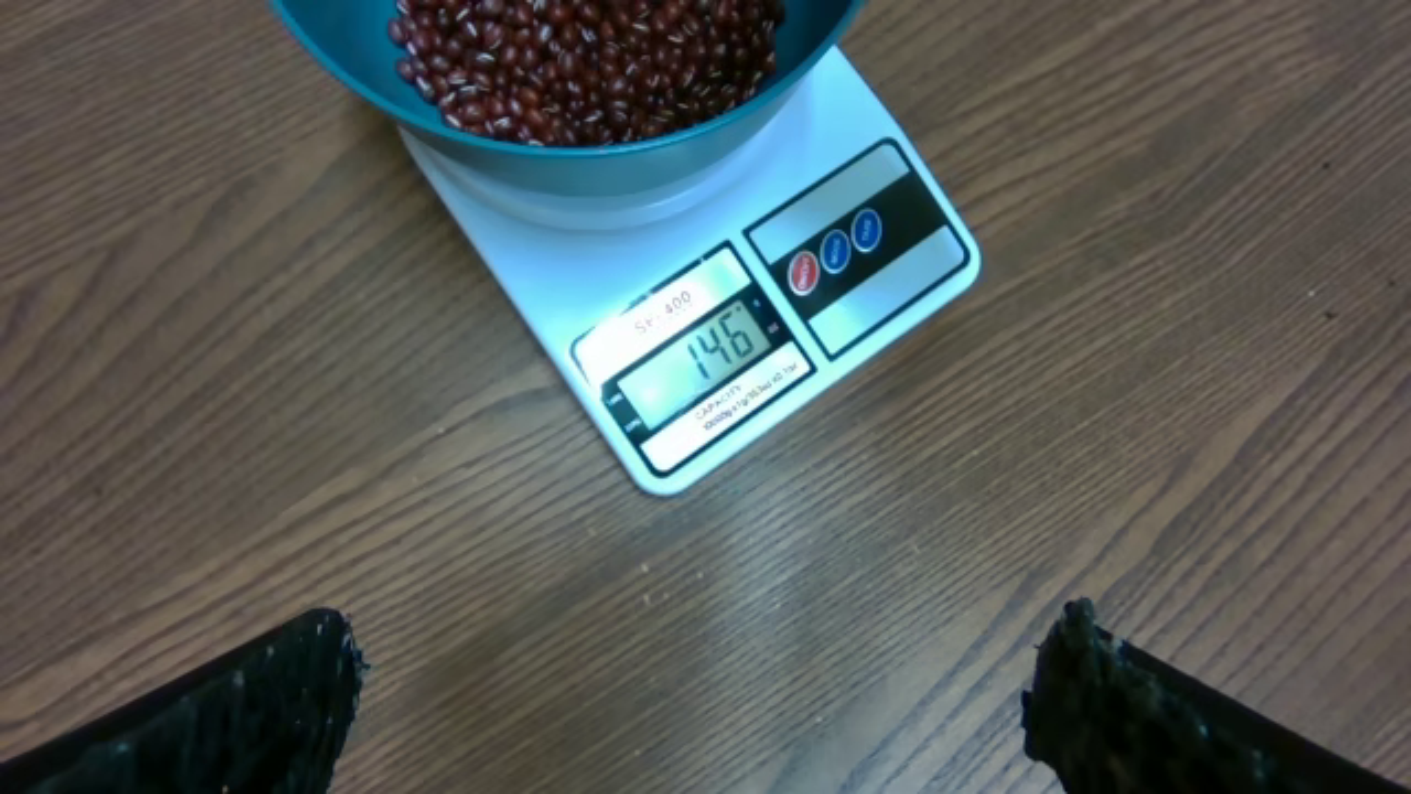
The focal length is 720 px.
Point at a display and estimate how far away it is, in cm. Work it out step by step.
Location: (684, 373)
Endpoints: (635, 407), (755, 321)
Size in the image = sqrt((755 - 635)^2 + (407 - 321)^2) = 148 px
Real size: about 5.1 cm
Depth = focal length * real size / size in the image = 720 * 5.1 / 148 = 24.8 cm
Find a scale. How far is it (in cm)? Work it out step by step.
Location: (713, 290)
Endpoints: (528, 322), (869, 90)
Size in the image = sqrt((869 - 528)^2 + (322 - 90)^2) = 412 px
Real size: about 15.0 cm
Depth = focal length * real size / size in the image = 720 * 15.0 / 412 = 26.2 cm
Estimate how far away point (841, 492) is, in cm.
26.2
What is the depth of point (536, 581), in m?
0.249
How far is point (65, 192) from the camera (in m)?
0.260
